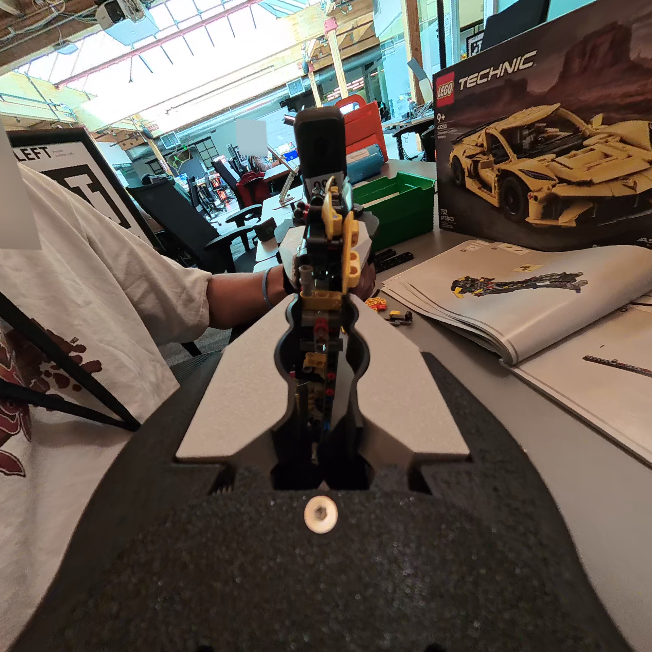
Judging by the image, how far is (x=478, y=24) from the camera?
4418 millimetres

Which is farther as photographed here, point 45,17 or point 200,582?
point 45,17

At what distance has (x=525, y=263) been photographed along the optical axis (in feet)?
1.320

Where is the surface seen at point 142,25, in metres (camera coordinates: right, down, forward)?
(-2.325, -3.802, 3.459)

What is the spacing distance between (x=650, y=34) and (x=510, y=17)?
4.340ft

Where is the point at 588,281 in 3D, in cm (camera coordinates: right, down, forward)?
(27.6, -4.7, 28.7)

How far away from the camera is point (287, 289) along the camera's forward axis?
27.8 cm

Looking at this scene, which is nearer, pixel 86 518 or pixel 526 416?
pixel 86 518

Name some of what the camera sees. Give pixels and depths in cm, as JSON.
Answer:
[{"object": "open instruction booklet", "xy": [529, 300], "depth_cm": 30.0}, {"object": "assembly", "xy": [331, 247], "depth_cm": 12.2}, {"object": "green tray", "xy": [398, 204], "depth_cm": 55.1}]

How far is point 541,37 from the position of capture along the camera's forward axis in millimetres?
311

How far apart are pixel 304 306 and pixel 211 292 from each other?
36.5cm

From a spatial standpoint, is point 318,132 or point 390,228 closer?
point 318,132

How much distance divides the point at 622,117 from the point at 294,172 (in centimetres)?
125.6

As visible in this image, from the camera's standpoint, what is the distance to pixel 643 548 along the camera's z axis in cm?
16.1

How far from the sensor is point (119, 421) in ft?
0.836

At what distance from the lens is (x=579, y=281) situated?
0.291m

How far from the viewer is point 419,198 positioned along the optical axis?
1.806 feet

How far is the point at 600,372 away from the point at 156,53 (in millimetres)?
7489
